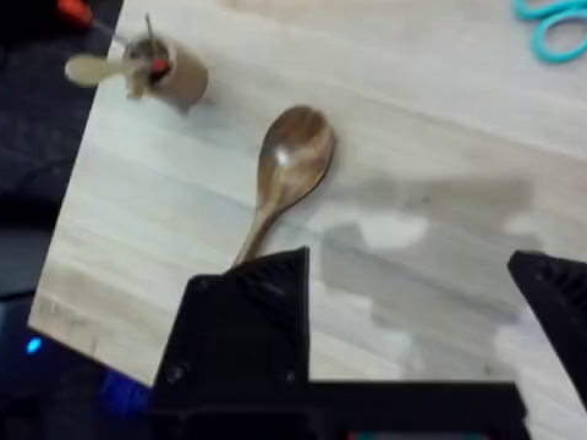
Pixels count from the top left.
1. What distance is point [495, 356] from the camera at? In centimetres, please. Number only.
38.5
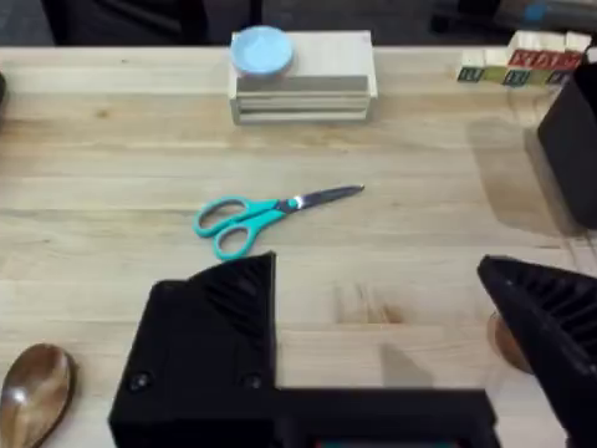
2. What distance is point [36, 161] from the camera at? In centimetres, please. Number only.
57.2
